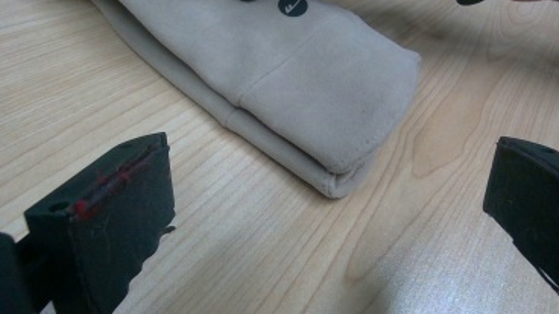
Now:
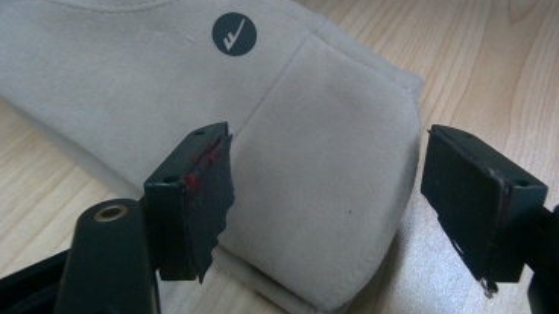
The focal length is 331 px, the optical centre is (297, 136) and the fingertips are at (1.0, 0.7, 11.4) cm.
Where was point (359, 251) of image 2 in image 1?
[369, 132]
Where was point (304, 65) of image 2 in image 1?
[337, 27]
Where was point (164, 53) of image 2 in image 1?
[244, 6]
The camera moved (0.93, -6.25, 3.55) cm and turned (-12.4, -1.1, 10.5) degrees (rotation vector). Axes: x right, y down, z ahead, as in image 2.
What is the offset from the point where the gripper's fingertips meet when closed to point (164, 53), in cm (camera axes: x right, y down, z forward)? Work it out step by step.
Match in image 1: (244, 6)
Lens distortion: small
Corrected for the turn = (244, 6) rotated by (12.4, 1.1, -10.5) degrees = (212, -71)
Disparity in y = -71 − 53 = -124 px
Pixels from centre = -71 − 136 = -207 px
Depth = (focal length × move down − pixels from centre × move ahead) ÷ disparity = (331 × (-6.25) − (-207) × 3.55) ÷ (-124) = (-2068.75 − (-734.85)) ÷ (-124) = -1333.9 ÷ (-124) = 10.8 cm
Right of the camera = (x − centre x) × depth ÷ focal length = (164 − 297) × 10.8 ÷ 331 = -4.3 cm
Down from the camera = (y − centre y) × depth ÷ focal length = (53 − 136) × 10.8 ÷ 331 = -2.7 cm
From the fingertips = (right, down, depth) − fingertips = (-4.3, -2.7, 10.8) − (1.0, 0.7, 11.4) = (-5.3, -3.4, -0.6) cm
Would the fingertips close on that exact spot? no
